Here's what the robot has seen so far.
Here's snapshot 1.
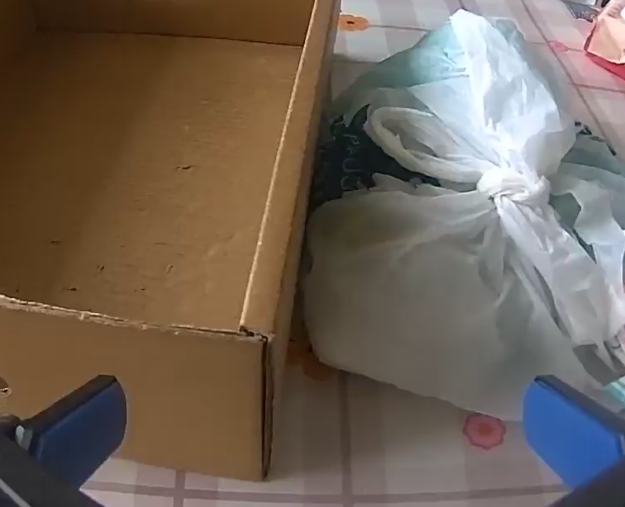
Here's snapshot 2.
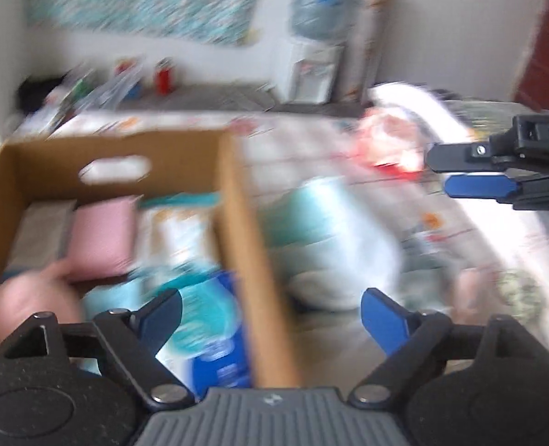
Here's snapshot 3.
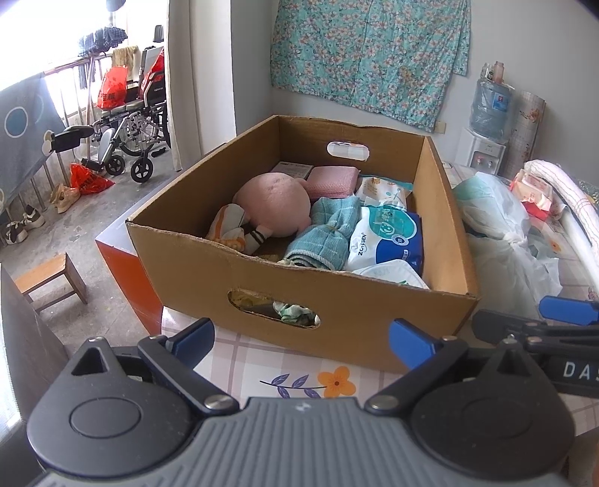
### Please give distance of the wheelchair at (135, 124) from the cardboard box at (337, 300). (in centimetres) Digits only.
226.9

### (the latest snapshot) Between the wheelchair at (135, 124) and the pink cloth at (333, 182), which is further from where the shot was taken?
wheelchair

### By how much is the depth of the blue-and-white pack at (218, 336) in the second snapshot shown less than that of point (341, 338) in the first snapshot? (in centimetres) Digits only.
3.9

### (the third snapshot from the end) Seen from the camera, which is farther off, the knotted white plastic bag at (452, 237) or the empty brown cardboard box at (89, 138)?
empty brown cardboard box

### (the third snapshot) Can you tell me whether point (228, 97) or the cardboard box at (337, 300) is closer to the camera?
cardboard box at (337, 300)

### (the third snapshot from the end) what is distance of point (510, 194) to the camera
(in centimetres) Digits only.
27.2

